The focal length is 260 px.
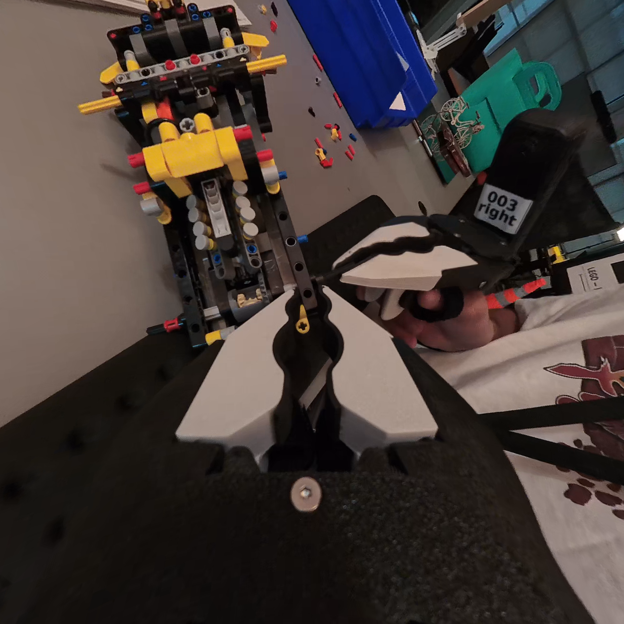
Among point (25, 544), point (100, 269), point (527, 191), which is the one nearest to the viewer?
point (25, 544)

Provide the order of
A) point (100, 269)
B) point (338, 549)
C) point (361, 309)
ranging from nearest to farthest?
point (338, 549) < point (100, 269) < point (361, 309)

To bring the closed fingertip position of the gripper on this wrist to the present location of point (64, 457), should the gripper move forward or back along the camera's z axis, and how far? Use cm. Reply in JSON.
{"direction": "back", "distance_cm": 4.1}

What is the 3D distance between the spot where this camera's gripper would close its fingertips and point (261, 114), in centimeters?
12.0

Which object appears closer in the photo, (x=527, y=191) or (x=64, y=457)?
(x=64, y=457)

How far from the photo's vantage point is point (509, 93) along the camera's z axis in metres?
0.967

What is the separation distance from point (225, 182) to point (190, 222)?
3.0cm

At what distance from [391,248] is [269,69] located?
5.21 inches

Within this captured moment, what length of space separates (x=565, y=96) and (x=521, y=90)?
19.318 feet

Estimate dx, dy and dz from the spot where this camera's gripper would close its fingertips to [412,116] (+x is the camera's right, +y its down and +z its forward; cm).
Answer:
(20.3, -38.1, 37.8)

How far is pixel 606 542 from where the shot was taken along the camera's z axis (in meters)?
0.147

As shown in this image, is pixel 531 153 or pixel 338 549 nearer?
pixel 338 549

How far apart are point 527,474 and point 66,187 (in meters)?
0.350

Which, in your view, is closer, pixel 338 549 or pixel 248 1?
pixel 338 549

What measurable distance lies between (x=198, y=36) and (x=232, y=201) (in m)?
0.113

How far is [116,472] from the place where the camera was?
56 millimetres

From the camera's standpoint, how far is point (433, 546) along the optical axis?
0.043 metres

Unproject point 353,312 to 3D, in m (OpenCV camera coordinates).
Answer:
(0.017, 0.000, 0.110)

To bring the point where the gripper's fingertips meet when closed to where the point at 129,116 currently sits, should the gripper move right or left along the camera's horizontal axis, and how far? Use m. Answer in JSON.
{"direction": "left", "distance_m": 0.105}

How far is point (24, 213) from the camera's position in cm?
14.1

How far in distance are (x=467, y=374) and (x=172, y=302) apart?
0.846ft

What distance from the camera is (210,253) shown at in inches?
5.68

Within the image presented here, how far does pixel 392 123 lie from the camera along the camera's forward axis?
0.490m

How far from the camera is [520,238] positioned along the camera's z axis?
0.217 m

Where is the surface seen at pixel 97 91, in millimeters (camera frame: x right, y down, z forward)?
(-151, -156, 185)

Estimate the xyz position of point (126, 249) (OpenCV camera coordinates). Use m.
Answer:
(-0.120, -0.041, 0.170)

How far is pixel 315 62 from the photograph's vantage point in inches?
16.78
